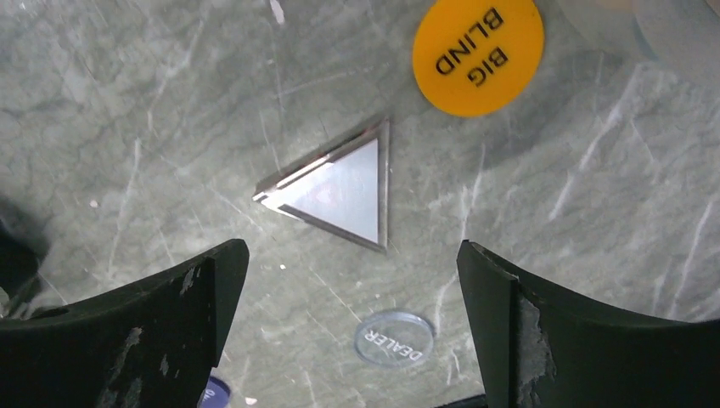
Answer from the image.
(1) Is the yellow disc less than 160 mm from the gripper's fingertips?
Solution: yes
